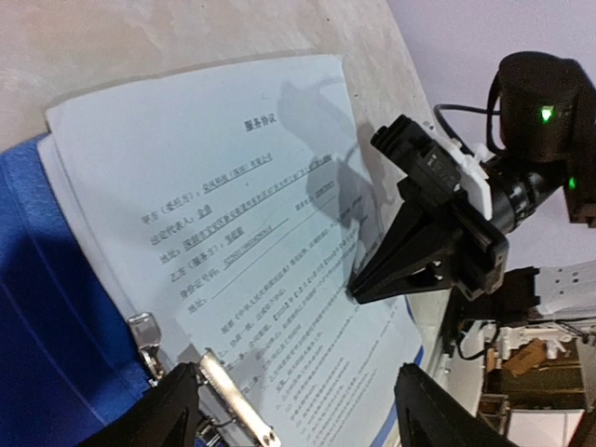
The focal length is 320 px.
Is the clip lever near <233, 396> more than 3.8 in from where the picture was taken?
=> Yes.
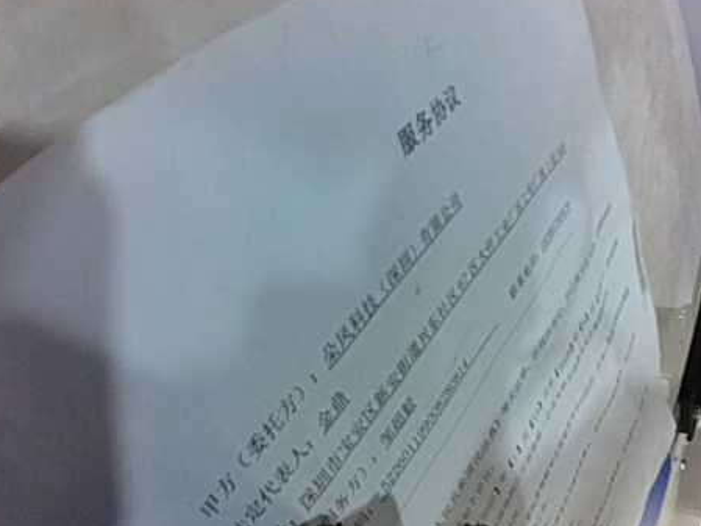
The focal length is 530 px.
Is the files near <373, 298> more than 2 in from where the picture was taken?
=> Yes.
